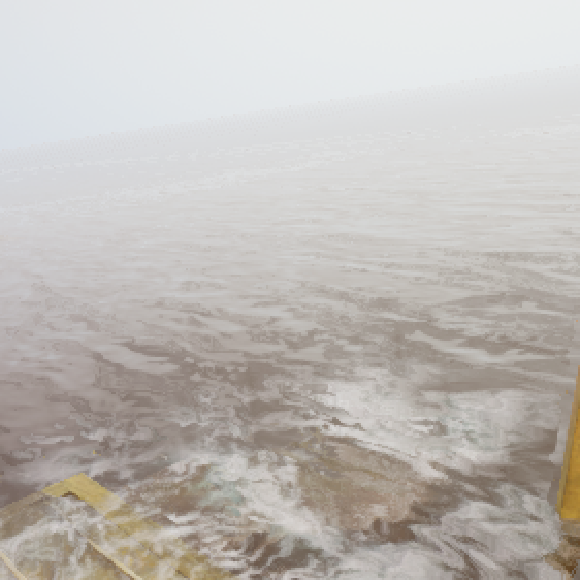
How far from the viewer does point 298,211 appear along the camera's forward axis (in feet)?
167

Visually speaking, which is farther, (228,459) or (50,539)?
(228,459)

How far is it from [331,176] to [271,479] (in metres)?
60.2

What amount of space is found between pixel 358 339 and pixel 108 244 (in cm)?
2908

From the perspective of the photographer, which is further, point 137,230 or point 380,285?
point 137,230

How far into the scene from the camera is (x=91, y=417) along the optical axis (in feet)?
58.7

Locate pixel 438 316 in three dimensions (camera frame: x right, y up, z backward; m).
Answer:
(4.98, -1.07, -23.81)

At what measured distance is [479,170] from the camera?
61.2 metres

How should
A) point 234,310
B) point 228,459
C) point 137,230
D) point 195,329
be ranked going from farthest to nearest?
point 137,230 → point 234,310 → point 195,329 → point 228,459

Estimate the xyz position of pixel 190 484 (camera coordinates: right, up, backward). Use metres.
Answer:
(-2.01, -3.92, -12.78)

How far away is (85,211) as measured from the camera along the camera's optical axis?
68550 mm

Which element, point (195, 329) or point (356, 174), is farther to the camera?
point (356, 174)

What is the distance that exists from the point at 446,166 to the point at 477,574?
196ft

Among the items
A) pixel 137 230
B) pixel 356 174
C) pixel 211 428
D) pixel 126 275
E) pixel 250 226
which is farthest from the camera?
pixel 356 174

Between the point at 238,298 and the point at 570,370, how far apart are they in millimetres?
14304

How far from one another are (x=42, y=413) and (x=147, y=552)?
30.7ft

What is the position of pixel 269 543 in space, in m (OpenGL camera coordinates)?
(-0.36, -4.32, -10.76)

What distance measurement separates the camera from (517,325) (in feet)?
73.0

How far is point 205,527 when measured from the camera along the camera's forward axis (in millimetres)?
11434

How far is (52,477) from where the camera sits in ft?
48.2

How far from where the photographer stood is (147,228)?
2048 inches

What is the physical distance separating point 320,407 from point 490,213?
27134mm

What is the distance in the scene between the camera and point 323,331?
2346 centimetres
